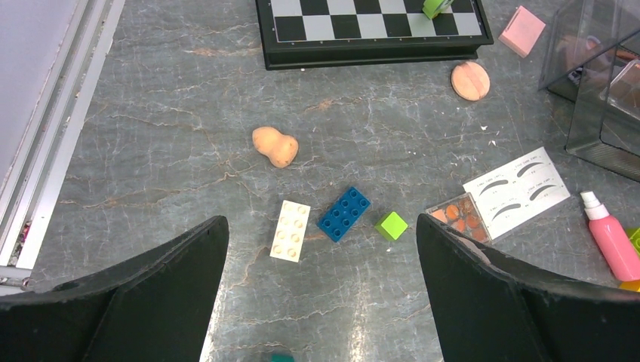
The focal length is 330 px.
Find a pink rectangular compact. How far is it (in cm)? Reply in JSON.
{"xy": [523, 30], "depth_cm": 50.3}
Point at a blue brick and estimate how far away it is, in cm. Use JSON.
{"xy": [347, 209], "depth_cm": 38.8}
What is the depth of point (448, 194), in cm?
42.7
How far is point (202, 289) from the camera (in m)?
0.12
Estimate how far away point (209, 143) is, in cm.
38.3
